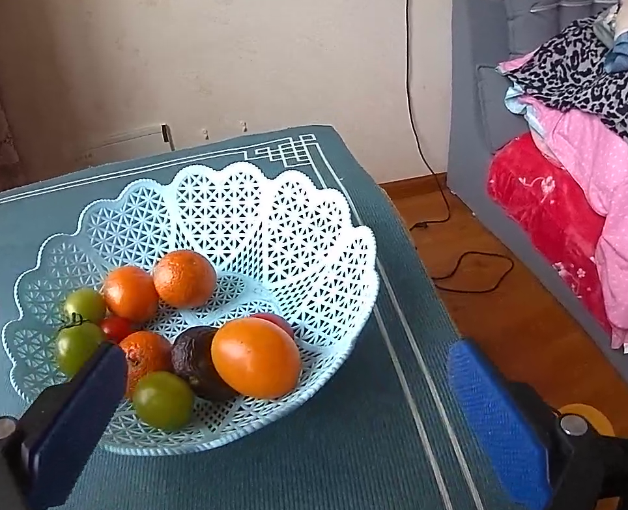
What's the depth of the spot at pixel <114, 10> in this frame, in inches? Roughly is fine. That's 40 in.
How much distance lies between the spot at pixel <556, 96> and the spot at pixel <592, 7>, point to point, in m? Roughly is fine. Roughly 0.62 m.
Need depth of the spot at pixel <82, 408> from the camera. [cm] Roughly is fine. That's 8 cm.
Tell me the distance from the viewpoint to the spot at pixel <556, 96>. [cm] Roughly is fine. Close to 106 cm.
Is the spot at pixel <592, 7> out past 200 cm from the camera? No
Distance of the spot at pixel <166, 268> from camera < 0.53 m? Yes
